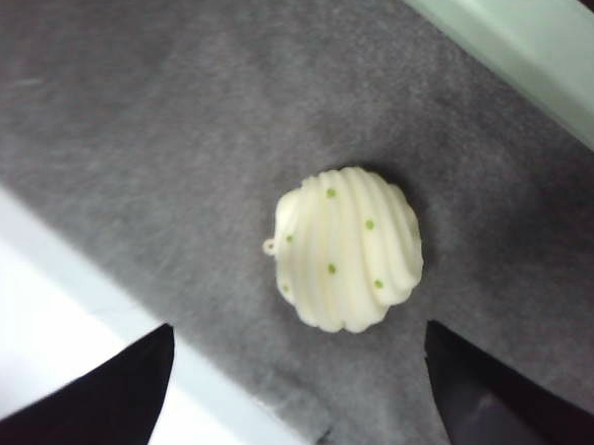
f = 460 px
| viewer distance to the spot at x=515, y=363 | 6.8in |
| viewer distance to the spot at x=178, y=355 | 7.4in |
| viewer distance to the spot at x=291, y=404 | 7.3in |
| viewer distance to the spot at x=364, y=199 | 6.1in |
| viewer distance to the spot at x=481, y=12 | 4.6in |
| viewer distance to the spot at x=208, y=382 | 7.4in |
